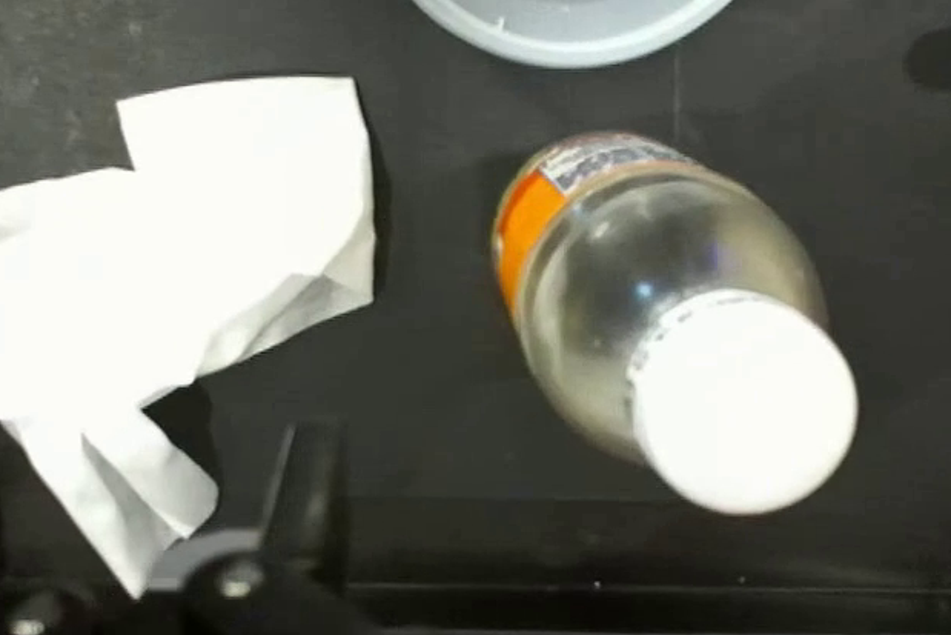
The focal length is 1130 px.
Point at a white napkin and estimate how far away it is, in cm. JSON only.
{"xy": [149, 269], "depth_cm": 30.6}
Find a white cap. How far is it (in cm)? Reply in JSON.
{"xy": [744, 385], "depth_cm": 17.6}
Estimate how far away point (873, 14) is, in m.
0.304
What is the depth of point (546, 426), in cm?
33.9
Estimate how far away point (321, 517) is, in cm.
12.9
